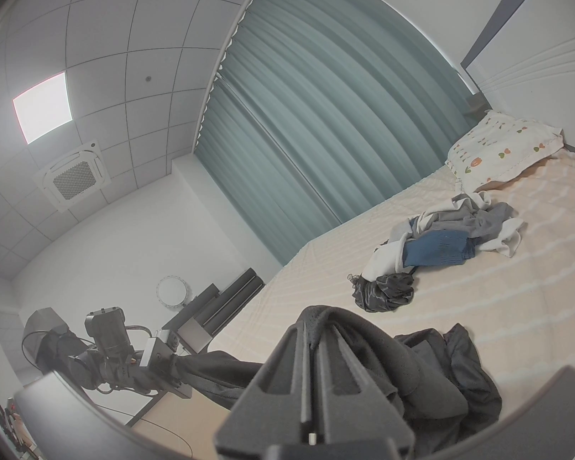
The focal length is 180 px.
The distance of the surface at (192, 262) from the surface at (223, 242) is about 63 centimetres.
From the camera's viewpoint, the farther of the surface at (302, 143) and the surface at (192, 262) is the surface at (192, 262).
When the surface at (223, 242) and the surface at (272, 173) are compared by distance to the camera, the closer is the surface at (272, 173).
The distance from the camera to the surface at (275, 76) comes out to 156 centimetres.
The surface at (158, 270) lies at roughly 263 centimetres from the camera.
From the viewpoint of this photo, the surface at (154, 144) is 233 centimetres away.
